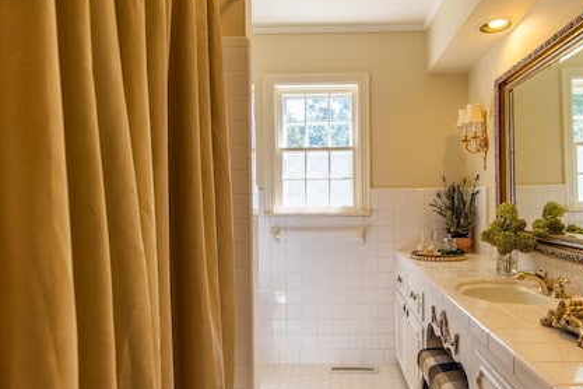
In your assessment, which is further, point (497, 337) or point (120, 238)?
point (497, 337)

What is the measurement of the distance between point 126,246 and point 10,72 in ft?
0.87

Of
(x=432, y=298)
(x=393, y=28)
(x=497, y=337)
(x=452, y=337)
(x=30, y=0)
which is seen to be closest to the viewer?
(x=30, y=0)

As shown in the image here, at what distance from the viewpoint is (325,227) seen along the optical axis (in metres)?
2.99

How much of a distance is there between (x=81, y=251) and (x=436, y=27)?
9.14ft

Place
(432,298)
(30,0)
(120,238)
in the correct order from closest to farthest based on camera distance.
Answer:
(30,0)
(120,238)
(432,298)

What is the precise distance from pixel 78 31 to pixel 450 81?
2923mm

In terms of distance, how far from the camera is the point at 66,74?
57 centimetres

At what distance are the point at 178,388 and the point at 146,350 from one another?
0.32 m

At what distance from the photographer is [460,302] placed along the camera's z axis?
4.57 ft

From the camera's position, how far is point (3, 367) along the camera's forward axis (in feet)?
1.57

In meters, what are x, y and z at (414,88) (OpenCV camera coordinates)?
(0.99, -0.84, 2.99)

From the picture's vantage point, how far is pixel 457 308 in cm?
135

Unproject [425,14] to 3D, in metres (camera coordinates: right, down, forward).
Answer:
(1.00, -1.33, 2.78)

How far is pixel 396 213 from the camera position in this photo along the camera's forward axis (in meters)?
2.96

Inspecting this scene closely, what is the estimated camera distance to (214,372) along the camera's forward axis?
87 centimetres

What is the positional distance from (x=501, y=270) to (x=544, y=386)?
1277 millimetres

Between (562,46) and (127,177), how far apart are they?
182 centimetres

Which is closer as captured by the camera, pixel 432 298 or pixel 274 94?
pixel 432 298

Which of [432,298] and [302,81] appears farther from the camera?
[302,81]

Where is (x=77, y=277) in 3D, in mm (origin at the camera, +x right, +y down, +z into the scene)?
(-290, 115, 569)

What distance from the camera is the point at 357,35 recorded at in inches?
120

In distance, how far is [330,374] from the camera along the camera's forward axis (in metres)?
2.83
